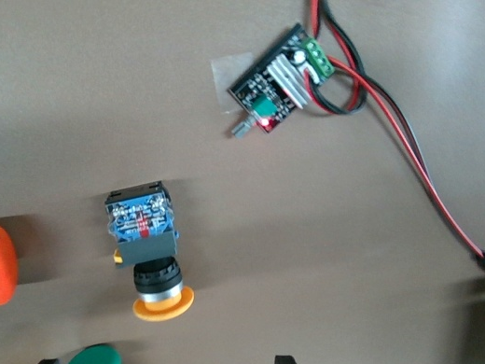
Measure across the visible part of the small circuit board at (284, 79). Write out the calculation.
Actual span ~ 6.3 cm
Opposite edges: (232, 132), (318, 46)
Span in the image = sqrt((318 - 232)**2 + (132 - 46)**2) = 122 px
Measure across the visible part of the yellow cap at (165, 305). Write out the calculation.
Actual span ~ 3.6 cm
Opposite edges: (135, 314), (193, 298)
Span in the image = sqrt((193 - 135)**2 + (314 - 298)**2) = 60 px
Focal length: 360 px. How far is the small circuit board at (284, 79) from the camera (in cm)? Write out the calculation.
Distance = focal length * actual span / span in the image = 360 * 6.3 / 122 = 18.6 cm
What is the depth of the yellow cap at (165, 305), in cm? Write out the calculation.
Distance = focal length * actual span / span in the image = 360 * 3.6 / 60 = 21.6 cm
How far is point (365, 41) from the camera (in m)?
0.204
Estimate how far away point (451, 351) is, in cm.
29.9
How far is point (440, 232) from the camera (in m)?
0.256
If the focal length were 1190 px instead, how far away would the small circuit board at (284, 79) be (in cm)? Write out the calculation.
Distance = focal length * actual span / span in the image = 1190 * 6.3 / 122 = 61.5 cm
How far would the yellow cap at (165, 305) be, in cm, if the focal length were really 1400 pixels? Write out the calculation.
Distance = focal length * actual span / span in the image = 1400 * 3.6 / 60 = 84.0 cm
